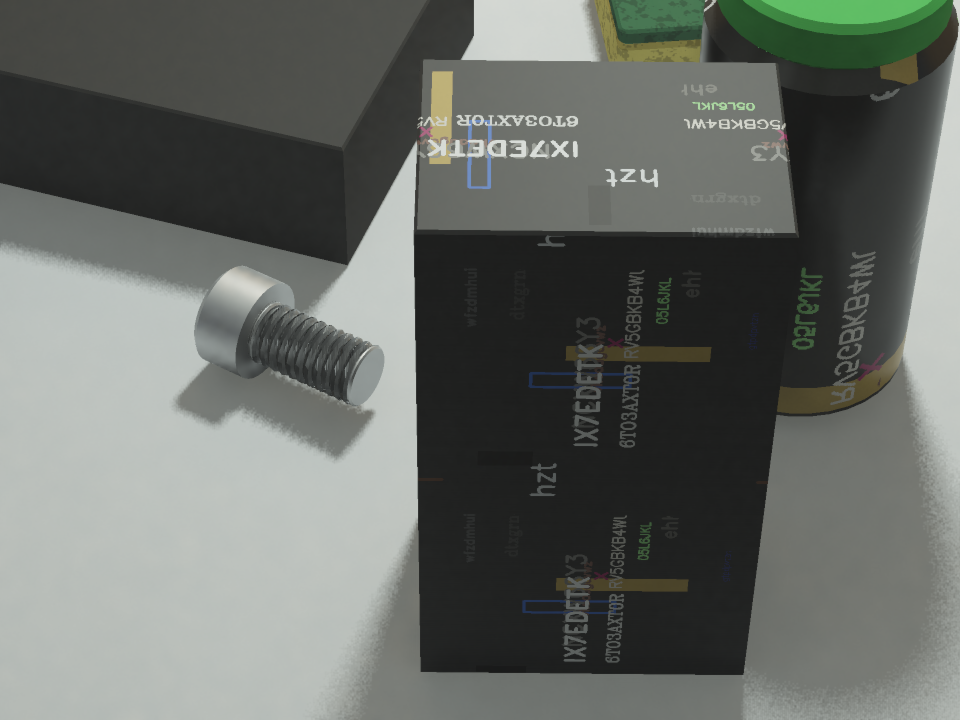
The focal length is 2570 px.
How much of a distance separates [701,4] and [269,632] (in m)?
0.283

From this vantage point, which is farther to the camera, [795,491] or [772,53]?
[795,491]

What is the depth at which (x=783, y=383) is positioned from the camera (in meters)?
0.753

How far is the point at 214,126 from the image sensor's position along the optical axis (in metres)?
0.793

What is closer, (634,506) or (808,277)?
(634,506)

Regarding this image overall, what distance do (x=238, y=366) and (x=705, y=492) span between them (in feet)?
0.583

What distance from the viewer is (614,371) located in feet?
2.027

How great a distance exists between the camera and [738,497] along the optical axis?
2.131 ft

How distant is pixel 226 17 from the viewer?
2.715ft

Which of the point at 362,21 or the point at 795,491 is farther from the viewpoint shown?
the point at 362,21

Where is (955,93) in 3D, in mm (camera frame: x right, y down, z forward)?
(163, -91, 880)

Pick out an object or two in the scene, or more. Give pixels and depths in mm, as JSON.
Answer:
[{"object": "box", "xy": [596, 360], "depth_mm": 615}]

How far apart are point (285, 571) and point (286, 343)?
7.4 cm

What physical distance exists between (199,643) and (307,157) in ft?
0.536

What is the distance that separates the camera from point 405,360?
2.581ft

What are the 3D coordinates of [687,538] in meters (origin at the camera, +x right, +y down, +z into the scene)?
(0.053, 0.046, 0.661)

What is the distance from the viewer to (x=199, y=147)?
2.628 feet

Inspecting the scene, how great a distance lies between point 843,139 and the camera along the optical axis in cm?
68.7
